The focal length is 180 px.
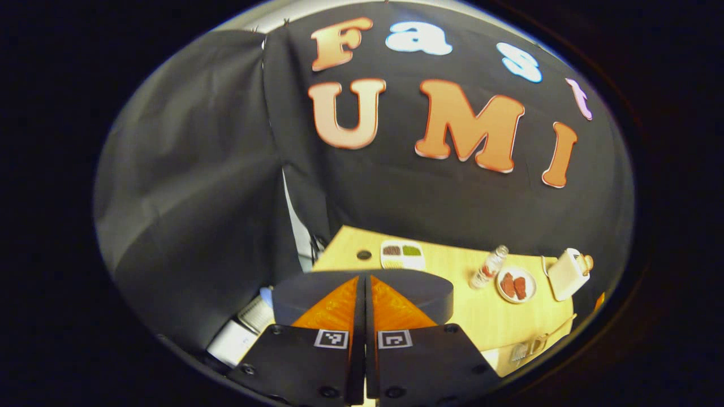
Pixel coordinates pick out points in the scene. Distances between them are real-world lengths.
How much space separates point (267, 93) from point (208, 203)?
646mm

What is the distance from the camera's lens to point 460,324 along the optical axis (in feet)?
1.13

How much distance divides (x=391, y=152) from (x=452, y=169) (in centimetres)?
23.1

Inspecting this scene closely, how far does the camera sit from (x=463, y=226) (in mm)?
660

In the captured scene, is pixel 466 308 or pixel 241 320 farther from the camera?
pixel 241 320

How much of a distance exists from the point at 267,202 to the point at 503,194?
1.07 metres

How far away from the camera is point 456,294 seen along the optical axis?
45.0cm

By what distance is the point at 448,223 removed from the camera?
2.232 feet

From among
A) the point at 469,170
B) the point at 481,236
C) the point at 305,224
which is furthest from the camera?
the point at 305,224

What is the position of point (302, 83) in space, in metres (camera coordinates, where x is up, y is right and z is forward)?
(0.623, -0.273, 0.595)

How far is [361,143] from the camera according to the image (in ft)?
2.15

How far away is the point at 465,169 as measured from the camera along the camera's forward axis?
545 millimetres

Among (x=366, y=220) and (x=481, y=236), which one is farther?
(x=366, y=220)

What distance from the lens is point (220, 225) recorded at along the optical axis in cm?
55.9

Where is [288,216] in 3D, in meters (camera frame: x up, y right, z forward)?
(-0.071, -0.475, 1.070)

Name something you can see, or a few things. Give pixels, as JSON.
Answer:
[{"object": "rice cooker", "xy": [421, 294]}]

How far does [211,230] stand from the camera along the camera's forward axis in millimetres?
510

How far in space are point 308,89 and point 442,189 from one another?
2.389 feet
